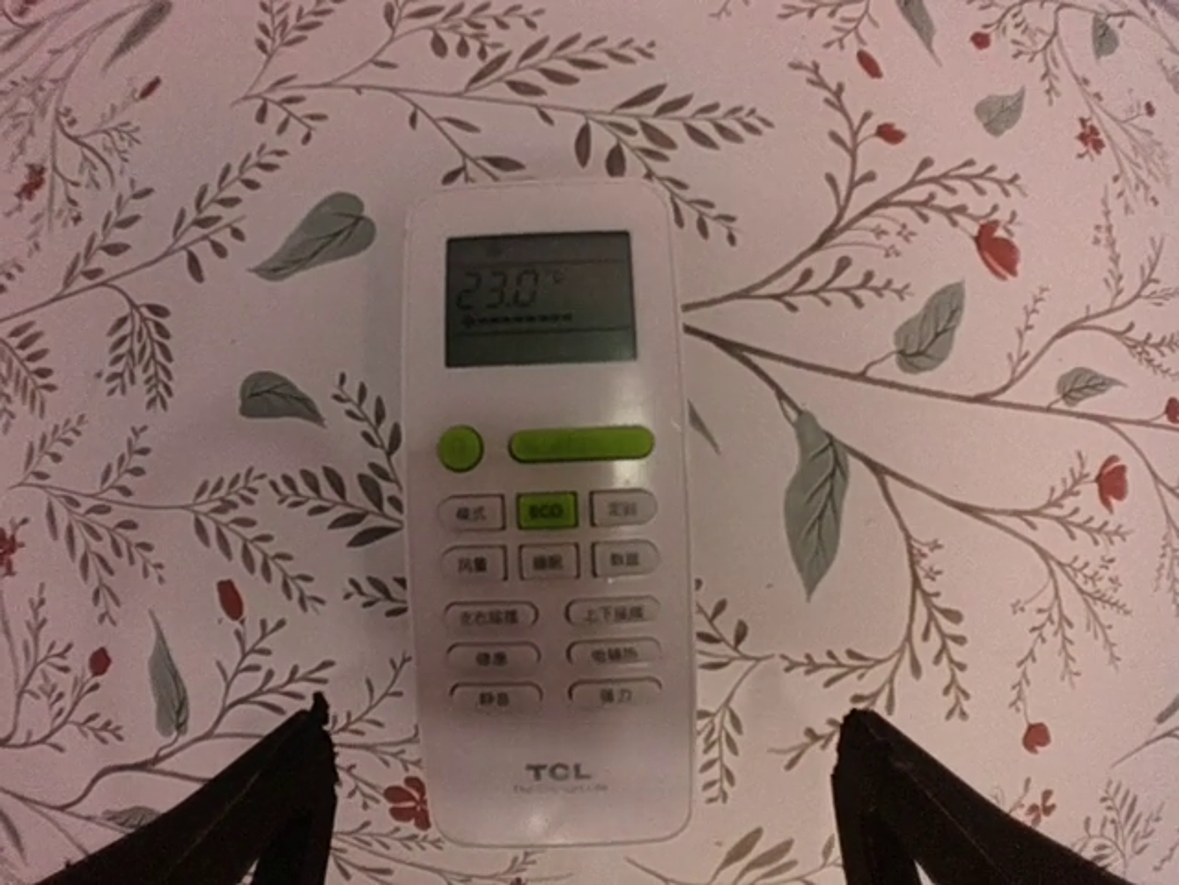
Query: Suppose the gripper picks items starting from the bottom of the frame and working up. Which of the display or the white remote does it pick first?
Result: The white remote
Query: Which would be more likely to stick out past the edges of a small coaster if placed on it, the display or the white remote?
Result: The white remote
